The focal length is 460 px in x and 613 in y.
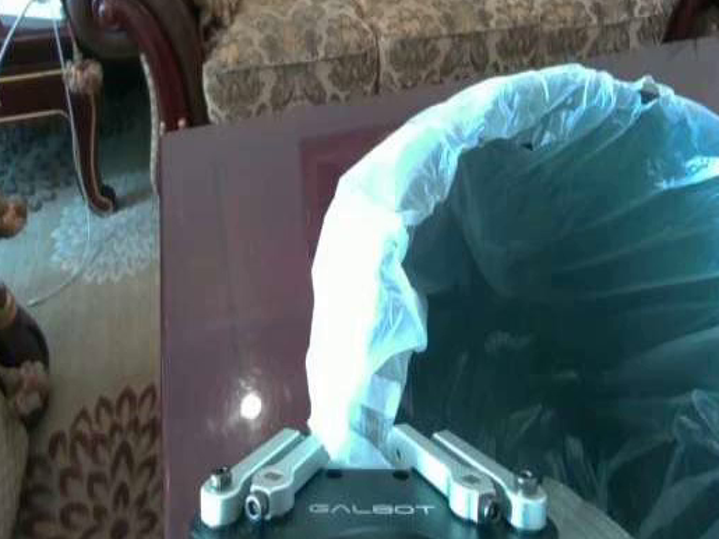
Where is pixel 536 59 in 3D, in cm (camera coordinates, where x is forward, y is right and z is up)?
(154.8, 59.2, 52.8)

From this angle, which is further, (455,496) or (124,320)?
(124,320)

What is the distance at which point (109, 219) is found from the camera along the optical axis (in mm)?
1487

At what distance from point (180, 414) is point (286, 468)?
0.463m

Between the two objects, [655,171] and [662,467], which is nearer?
[655,171]

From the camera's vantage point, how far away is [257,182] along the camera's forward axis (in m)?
0.846

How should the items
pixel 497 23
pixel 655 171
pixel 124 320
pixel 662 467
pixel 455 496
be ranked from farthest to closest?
pixel 497 23 → pixel 124 320 → pixel 662 467 → pixel 655 171 → pixel 455 496

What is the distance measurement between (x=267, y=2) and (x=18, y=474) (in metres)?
1.177

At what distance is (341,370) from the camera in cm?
17.4

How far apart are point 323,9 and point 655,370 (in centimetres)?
134.4

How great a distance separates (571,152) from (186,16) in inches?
48.95

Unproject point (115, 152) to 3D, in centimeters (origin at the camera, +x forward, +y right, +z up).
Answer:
(163.8, -91.0, 32.6)

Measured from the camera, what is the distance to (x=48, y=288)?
1324mm

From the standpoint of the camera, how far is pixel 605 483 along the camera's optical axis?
0.292m

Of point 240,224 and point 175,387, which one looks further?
point 240,224

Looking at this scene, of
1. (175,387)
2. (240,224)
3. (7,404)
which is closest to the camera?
(175,387)

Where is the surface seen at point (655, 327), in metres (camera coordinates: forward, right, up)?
(0.275, 0.174, -0.026)

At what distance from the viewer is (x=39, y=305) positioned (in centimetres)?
128.8

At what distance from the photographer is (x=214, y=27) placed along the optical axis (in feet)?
4.271

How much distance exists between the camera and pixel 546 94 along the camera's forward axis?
218 millimetres

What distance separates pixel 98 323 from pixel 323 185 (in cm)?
84.6

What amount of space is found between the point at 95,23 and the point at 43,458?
82.6 cm

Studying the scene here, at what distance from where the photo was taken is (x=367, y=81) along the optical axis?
4.539ft
